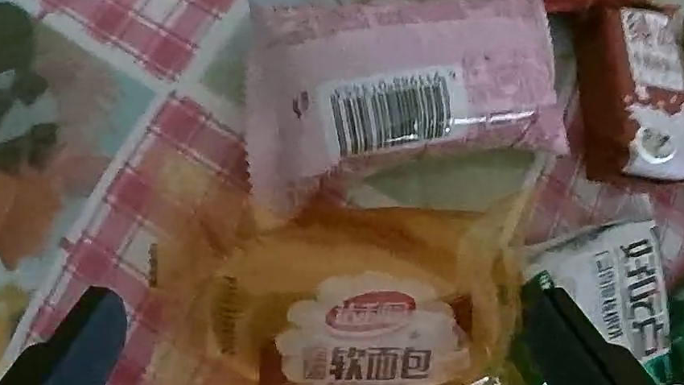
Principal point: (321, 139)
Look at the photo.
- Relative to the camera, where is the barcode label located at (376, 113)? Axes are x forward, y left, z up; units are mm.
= (125, -14, 10)
